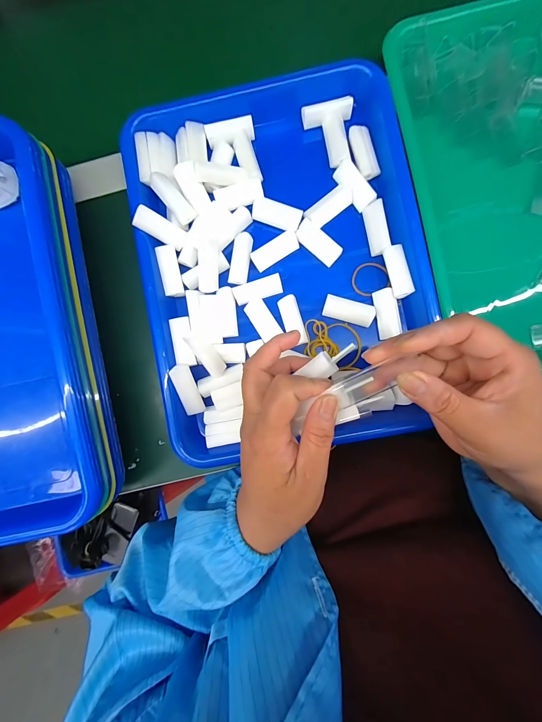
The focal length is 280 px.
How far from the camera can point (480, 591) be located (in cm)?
17.9

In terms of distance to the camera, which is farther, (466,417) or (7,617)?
(7,617)

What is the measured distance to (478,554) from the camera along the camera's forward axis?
7.69 inches

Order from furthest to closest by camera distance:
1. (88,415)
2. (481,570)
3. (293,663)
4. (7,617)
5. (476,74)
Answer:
(7,617) > (476,74) > (88,415) > (481,570) > (293,663)

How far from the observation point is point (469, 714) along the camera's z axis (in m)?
0.144

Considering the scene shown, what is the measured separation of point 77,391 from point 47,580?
0.996 metres

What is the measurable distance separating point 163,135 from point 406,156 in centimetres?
22.4

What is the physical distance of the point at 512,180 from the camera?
26.8 cm

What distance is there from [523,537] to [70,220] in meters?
0.430

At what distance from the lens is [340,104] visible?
0.858 feet

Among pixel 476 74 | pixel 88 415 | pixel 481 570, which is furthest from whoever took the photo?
pixel 476 74

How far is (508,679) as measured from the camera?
148 millimetres

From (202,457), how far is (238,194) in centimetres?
24.6

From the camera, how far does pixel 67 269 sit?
237 millimetres

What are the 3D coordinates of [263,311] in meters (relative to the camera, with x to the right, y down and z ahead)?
(-0.007, -0.047, 0.271)

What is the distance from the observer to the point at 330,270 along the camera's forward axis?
27.2 cm

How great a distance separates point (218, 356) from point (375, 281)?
16.2cm

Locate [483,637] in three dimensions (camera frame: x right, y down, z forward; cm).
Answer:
(12.2, 15.9, 16.3)

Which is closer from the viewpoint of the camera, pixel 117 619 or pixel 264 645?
pixel 264 645

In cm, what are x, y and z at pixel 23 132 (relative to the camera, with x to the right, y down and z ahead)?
(-19.8, -18.2, 22.6)

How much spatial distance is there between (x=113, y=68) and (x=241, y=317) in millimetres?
1497

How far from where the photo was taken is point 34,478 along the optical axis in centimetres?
24.3
